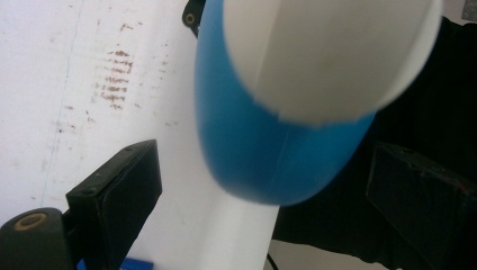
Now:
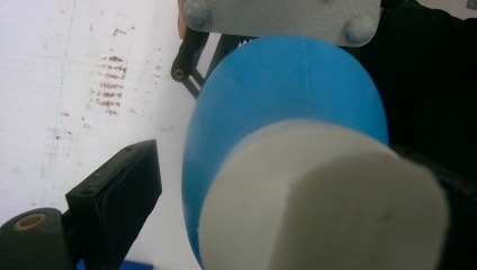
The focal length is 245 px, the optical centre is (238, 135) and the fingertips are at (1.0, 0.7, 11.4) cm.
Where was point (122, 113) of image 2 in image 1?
[126, 107]
